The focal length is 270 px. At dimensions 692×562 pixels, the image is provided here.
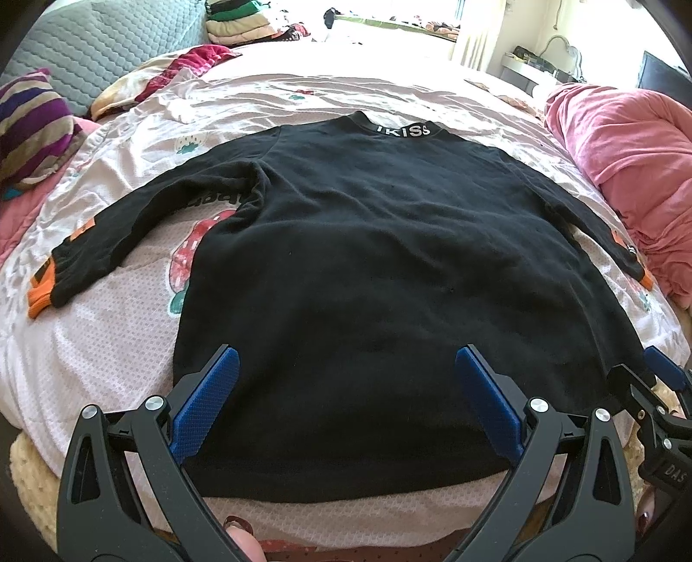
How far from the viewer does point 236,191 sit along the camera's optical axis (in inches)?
9.29

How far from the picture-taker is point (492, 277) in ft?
0.657

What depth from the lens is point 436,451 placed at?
0.422 feet

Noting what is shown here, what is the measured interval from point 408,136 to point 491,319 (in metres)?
0.320

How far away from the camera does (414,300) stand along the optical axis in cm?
18.5

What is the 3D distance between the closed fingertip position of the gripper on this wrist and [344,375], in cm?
3.1

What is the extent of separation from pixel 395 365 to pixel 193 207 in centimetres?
23.2

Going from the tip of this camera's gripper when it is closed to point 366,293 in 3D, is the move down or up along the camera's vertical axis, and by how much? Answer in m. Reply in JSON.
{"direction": "up", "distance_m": 0.023}

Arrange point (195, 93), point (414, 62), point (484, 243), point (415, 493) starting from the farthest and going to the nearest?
point (414, 62)
point (195, 93)
point (484, 243)
point (415, 493)

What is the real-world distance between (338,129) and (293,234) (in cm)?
24.7

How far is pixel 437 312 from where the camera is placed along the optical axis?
182mm

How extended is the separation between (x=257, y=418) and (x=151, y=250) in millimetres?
177

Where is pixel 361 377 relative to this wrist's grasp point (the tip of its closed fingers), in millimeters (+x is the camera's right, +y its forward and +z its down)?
(10, 19, 25)

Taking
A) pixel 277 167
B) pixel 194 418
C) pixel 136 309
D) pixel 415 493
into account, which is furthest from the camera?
pixel 277 167

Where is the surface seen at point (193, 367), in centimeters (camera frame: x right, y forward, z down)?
(-9.2, 13.5, 5.5)

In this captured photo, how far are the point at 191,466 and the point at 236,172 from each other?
25.4 centimetres

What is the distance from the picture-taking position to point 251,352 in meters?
0.147

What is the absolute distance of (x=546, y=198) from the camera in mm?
294

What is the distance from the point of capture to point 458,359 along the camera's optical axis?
10.8 centimetres

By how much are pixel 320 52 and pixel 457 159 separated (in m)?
1.036

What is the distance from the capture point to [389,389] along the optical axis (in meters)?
0.147

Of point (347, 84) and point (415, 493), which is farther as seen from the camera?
point (347, 84)

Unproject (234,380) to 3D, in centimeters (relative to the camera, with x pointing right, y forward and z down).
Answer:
(-5.1, 10.8, 4.8)

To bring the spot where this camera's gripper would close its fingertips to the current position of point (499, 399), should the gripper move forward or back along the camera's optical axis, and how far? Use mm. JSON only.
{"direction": "back", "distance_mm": 59}

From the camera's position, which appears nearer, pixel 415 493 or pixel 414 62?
pixel 415 493

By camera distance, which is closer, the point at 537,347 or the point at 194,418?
the point at 194,418

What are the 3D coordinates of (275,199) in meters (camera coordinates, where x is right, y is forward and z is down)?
(-0.066, 0.237, -0.072)
